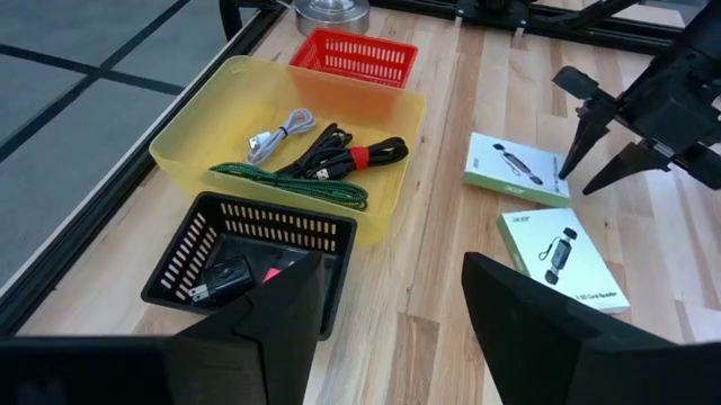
In the photo, the yellow bin located at (193, 147) is found to the left of the gripper.
To center on the black basket located at (272, 217), the arm must translate left.
The axial distance from the jaws to the black basket located at (272, 217) is 23 cm.
